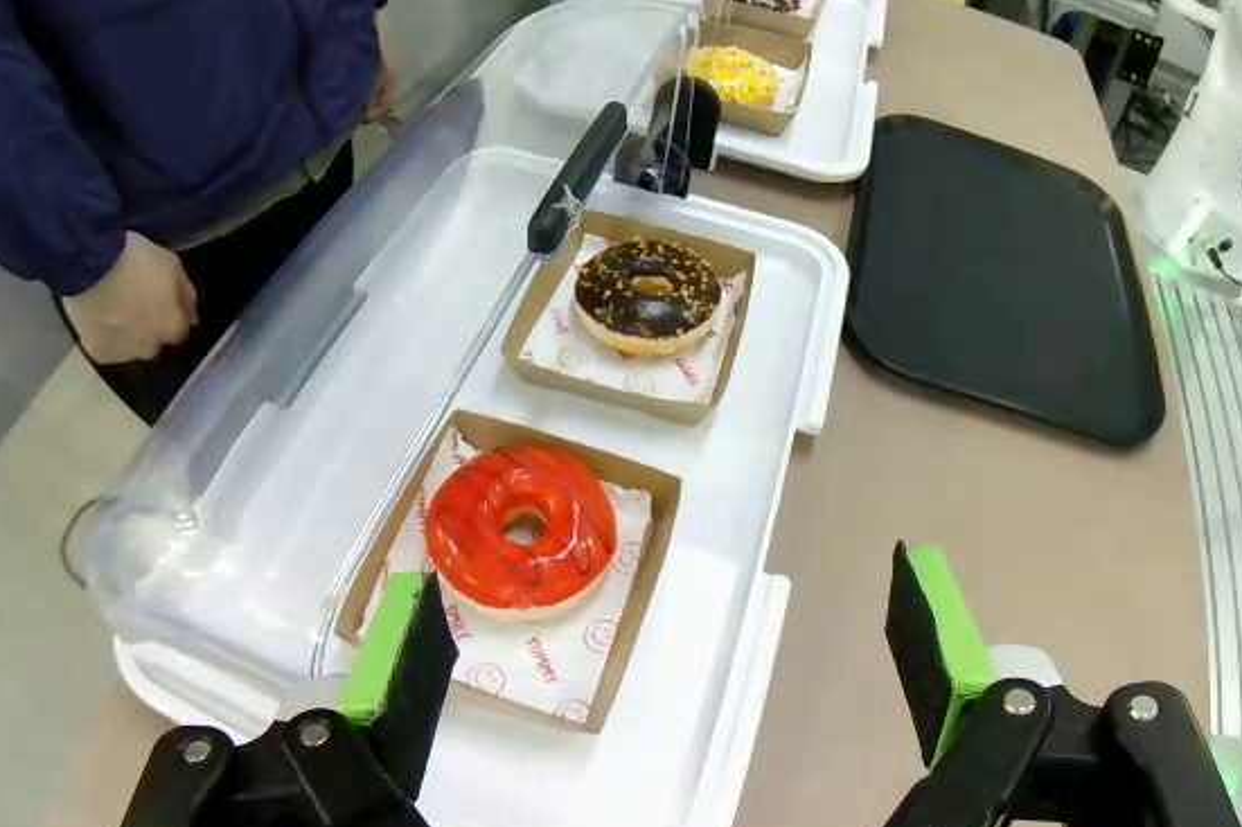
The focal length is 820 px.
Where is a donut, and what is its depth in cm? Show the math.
Position in the image: (542, 490)
Edges: (427, 532), (616, 532)
Size in pixels = 616 − 427 = 189 px
Actual size ≈ 9.3 cm
Depth = focal length × actual size ÷ size in pixels = 820 × 9.3 ÷ 189 = 40.3 cm
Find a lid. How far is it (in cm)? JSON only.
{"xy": [235, 532], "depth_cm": 40.8}
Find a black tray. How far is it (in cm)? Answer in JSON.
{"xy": [997, 296], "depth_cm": 58.8}
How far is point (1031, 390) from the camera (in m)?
0.525
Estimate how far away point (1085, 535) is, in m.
0.447
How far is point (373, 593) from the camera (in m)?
0.373
